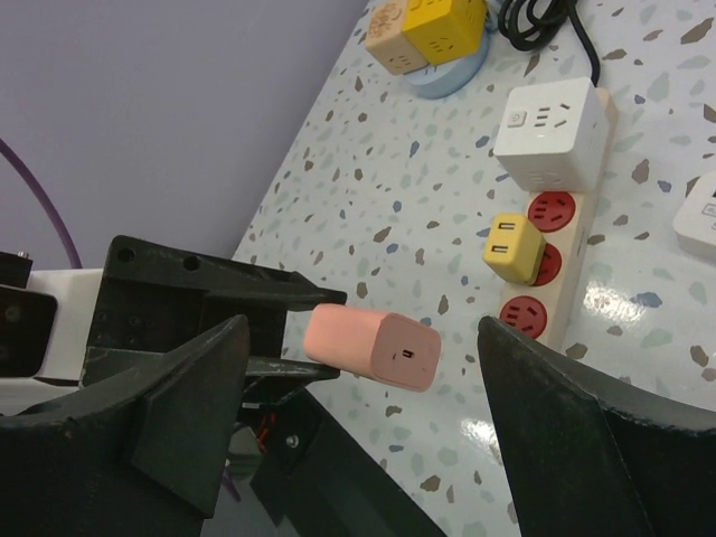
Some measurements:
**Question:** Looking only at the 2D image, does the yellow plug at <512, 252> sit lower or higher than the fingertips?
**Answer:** higher

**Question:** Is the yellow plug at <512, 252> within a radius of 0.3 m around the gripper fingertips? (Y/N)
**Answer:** Y

